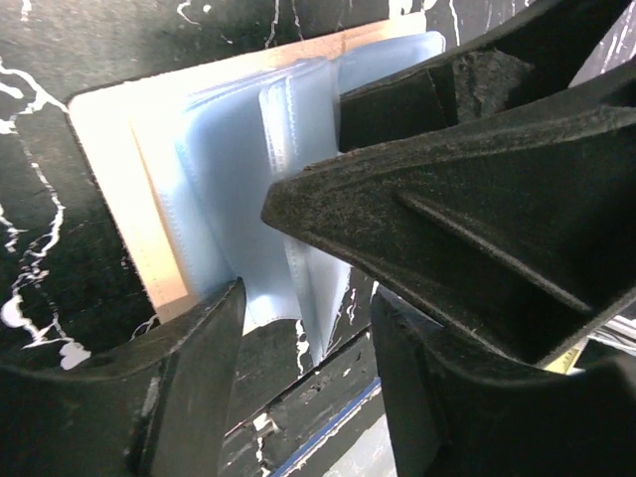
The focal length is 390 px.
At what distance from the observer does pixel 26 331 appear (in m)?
0.111

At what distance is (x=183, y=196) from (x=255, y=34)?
58mm

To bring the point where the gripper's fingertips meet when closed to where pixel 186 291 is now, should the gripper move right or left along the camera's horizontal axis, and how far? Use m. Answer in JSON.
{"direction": "left", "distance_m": 0.045}

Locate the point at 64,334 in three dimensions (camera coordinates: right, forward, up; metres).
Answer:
(-0.076, 0.119, -0.029)

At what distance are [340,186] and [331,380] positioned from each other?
0.198 meters

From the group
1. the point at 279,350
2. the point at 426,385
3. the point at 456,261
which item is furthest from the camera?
the point at 279,350

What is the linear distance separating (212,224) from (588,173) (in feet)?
0.359

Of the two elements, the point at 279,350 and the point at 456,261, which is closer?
the point at 456,261

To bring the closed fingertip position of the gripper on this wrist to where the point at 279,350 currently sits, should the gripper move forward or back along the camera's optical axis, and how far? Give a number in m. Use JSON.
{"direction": "forward", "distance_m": 0.052}

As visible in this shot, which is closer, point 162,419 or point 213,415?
point 162,419

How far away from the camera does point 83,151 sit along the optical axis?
0.341ft

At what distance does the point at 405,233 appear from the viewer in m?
0.096

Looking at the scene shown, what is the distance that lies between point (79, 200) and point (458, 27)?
0.202 m

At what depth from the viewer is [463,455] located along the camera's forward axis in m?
0.062

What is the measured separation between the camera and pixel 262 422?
0.221 metres

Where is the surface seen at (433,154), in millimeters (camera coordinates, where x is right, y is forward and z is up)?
(26, 83, 18)

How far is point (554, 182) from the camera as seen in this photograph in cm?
8.0

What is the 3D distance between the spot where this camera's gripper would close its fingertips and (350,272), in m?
0.076

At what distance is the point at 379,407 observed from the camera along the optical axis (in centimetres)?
33.2

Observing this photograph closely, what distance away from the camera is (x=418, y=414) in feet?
0.257

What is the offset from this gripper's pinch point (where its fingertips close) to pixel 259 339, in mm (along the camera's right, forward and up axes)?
(-23, 38, -28)

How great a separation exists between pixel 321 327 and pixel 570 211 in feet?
0.271

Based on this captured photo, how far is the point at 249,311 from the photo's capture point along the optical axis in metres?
0.167

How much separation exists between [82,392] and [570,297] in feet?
0.302

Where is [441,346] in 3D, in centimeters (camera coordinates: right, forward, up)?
(2.9, 8.5, -2.3)

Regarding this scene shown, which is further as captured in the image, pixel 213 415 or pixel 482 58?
pixel 482 58

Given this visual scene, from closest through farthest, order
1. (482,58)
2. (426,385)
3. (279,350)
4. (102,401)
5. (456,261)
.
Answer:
(102,401), (426,385), (456,261), (482,58), (279,350)
